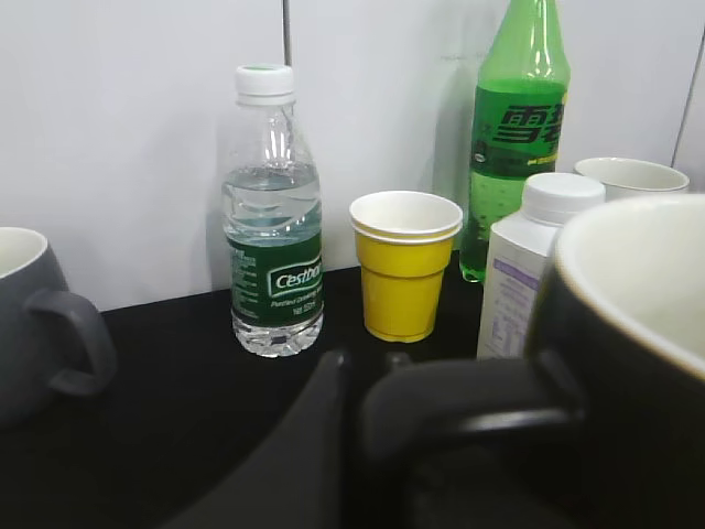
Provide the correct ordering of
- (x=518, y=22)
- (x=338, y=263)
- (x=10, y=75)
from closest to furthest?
1. (x=10, y=75)
2. (x=518, y=22)
3. (x=338, y=263)

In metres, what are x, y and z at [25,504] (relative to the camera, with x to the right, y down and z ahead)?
(-0.141, 0.112, 0.236)

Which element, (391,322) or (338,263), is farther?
(338,263)

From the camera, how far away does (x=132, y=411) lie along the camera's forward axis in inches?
11.36

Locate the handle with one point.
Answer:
(474,409)

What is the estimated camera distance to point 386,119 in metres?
0.413

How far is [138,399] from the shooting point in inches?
11.67

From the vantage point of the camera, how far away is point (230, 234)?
311 millimetres

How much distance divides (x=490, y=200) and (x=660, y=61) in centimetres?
26.0

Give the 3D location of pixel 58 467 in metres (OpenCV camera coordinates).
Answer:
(-0.136, 0.103, 0.254)

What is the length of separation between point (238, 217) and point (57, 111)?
12.7 cm

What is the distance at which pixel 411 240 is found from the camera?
31.7cm

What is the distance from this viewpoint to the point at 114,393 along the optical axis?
0.301m

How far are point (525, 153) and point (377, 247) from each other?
0.428ft

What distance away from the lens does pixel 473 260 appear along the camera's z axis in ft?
1.383

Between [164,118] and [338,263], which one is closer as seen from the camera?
[164,118]

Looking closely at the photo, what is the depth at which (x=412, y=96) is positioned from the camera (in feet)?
1.360

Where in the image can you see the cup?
(639,365)

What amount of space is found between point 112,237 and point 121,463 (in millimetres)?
158
